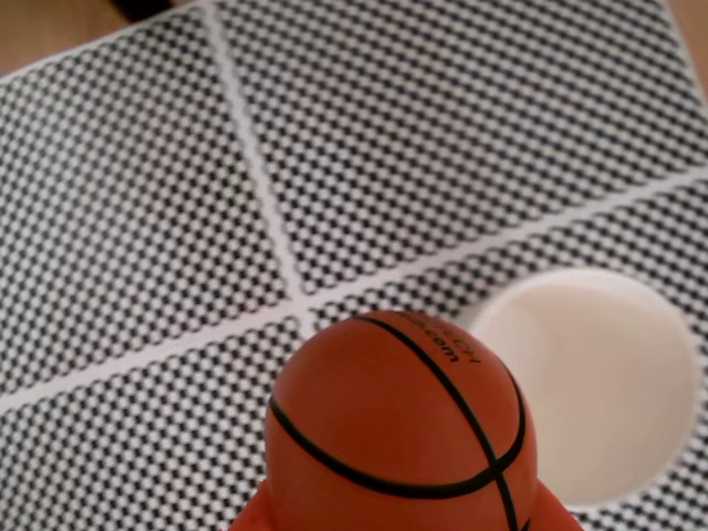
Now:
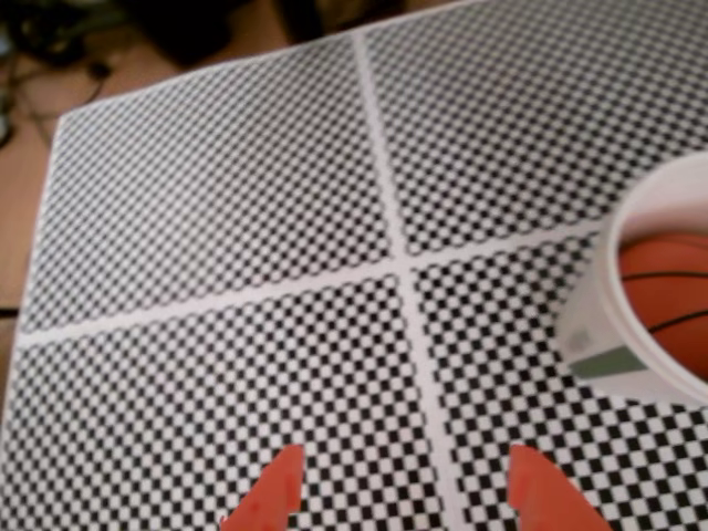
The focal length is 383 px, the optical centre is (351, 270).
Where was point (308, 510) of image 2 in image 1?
hidden
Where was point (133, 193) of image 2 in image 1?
out of view
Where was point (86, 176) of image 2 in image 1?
out of view
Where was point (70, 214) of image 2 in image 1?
out of view
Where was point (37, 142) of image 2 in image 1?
out of view
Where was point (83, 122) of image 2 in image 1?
out of view
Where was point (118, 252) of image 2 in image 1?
out of view
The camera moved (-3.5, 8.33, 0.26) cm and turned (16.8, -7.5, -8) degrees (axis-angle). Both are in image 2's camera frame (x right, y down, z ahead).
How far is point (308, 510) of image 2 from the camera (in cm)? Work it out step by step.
In image 1: hidden, so can't triangulate
Depth ≈ 21.3 cm
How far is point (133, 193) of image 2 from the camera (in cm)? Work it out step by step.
In image 1: out of view, so can't triangulate
Depth ≈ 28.6 cm
